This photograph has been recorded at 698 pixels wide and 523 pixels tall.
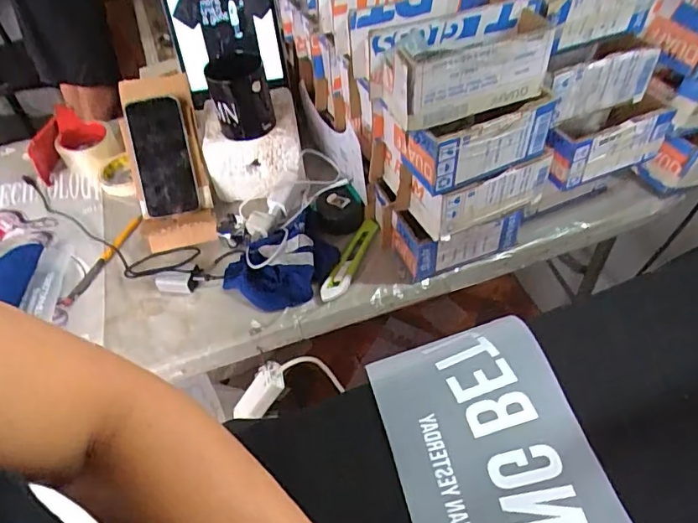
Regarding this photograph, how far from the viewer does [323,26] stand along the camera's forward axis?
0.672 metres

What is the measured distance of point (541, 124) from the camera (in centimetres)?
56.9

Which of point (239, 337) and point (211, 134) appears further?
point (211, 134)

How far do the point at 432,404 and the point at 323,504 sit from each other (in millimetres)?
120

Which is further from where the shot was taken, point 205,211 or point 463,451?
point 205,211

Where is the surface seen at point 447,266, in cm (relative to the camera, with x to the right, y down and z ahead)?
(13.4, 0.7, 70.2)

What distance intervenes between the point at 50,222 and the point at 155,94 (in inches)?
11.31

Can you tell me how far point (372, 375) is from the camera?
47.9 cm

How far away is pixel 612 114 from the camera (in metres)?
0.751

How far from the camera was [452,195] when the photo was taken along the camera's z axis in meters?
0.582

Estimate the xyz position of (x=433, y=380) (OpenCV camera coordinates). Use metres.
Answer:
(0.074, 0.104, 0.451)

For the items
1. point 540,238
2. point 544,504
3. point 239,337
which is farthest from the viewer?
point 540,238

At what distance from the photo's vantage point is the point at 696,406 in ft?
1.371

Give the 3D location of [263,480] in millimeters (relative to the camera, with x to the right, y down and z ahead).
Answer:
(-53, 137, 322)

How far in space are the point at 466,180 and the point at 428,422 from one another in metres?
0.276

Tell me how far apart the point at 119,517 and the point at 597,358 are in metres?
0.392

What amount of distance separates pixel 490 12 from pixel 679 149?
395 mm

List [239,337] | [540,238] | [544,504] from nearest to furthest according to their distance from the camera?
1. [544,504]
2. [239,337]
3. [540,238]

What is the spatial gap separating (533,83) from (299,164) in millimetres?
389

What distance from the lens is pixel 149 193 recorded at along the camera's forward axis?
0.821m

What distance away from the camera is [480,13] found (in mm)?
516

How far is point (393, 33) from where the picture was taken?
0.504 m

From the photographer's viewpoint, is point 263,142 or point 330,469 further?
point 263,142
